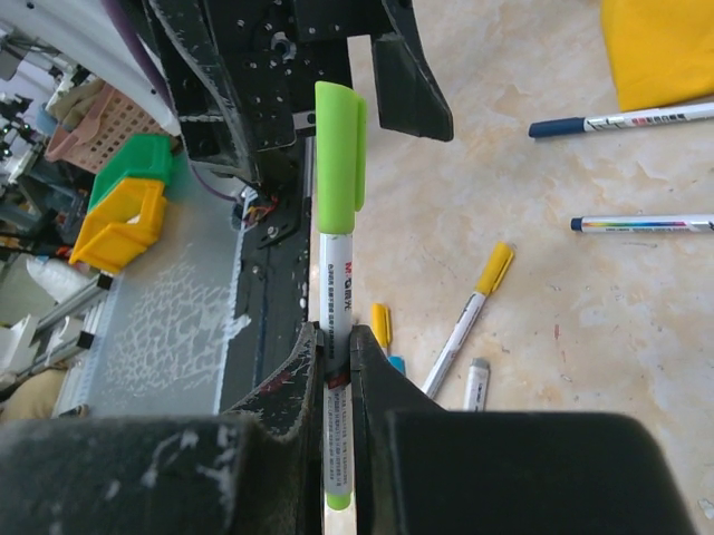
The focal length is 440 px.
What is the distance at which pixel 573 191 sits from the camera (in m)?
0.315

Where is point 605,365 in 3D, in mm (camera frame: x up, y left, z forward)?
(-55, -146, 255)

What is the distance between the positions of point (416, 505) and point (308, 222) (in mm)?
489

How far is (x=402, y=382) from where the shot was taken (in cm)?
9.3

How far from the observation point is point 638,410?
0.235m

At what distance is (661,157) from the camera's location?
28.5 cm

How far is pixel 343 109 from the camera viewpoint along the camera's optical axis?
11.6cm

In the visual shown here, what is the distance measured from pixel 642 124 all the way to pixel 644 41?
59 millimetres

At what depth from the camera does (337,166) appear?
0.121m

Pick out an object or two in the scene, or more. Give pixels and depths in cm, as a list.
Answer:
- pen (339,279): 13.0 cm

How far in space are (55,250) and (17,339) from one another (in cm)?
281.0

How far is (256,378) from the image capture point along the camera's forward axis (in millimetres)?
443

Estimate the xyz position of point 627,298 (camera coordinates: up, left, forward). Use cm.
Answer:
(-1.6, -16.4, 26.2)

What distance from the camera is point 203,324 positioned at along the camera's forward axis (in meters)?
0.551

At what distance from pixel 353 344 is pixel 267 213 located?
1.512 ft

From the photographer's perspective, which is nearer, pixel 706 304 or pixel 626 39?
pixel 706 304

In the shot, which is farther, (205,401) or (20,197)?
(20,197)

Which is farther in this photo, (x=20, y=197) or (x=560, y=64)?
(x=20, y=197)
